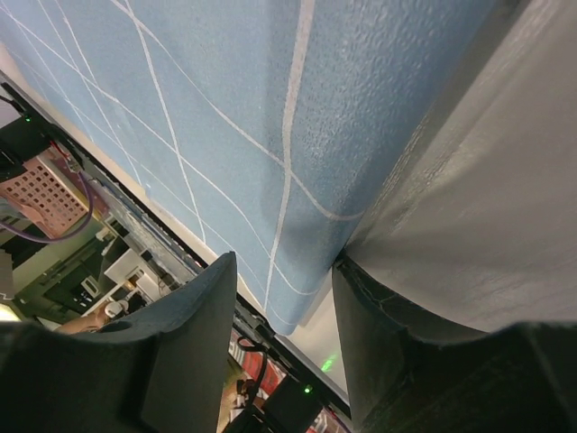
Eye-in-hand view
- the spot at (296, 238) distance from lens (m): 0.150
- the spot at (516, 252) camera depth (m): 0.081
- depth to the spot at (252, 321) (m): 0.472
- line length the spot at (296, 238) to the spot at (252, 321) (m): 0.351
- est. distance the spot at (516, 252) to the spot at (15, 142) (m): 0.709
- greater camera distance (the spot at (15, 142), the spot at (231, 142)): spot at (15, 142)
